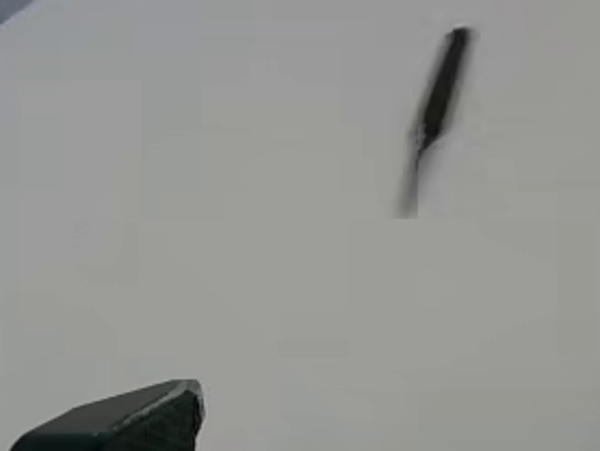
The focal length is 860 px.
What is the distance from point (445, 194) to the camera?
0.840 feet

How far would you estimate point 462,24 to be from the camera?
1.120 ft

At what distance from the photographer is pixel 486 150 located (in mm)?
270

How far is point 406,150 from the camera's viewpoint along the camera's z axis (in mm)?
278

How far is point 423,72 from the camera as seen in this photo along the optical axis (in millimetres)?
317
